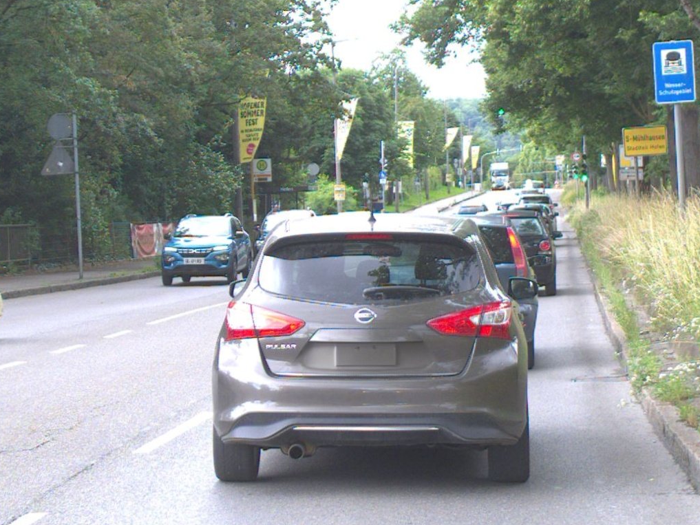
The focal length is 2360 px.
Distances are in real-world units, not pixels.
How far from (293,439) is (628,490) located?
1.96m

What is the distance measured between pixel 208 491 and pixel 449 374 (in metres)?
1.48

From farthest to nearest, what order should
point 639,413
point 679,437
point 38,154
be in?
point 38,154
point 639,413
point 679,437

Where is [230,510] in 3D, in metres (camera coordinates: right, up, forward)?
(-0.61, -1.27, 12.07)

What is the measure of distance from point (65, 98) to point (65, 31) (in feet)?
5.48

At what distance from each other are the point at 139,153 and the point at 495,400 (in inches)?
2191

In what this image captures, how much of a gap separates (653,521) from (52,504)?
3.12 m

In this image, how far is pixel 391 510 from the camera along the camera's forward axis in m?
12.1

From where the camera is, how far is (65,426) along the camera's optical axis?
1650cm

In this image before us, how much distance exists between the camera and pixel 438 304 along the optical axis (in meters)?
12.6

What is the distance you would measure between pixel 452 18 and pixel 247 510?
49705 mm

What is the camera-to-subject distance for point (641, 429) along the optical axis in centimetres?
1654

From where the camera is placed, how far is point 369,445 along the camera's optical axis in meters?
12.6

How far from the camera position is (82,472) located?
13772 millimetres

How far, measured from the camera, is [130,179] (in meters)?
71.4

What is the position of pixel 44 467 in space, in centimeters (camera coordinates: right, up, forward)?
(-182, -122, 1402)

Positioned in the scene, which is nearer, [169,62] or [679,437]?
[679,437]

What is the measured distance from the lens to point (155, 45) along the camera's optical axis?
61.8 m

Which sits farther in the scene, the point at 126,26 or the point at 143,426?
the point at 126,26

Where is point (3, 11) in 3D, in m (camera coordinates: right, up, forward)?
(-7.81, 5.62, 52.84)

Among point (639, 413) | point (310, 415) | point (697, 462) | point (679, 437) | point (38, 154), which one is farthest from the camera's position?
point (38, 154)

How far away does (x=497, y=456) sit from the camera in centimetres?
1311

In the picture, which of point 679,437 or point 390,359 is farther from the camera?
point 679,437
